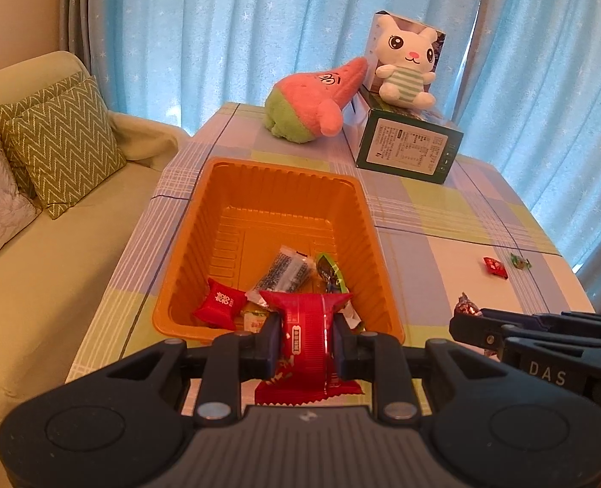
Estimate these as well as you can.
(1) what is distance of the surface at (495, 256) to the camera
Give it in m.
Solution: About 0.490 metres
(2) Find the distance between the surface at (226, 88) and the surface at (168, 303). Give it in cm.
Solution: About 93.4 centimetres
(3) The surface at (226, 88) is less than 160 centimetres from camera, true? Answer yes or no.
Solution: Yes
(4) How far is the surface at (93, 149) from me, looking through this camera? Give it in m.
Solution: About 0.883 metres
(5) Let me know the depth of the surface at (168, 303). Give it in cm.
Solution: About 24.7 centimetres
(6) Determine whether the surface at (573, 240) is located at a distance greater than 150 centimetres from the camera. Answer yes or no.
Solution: No
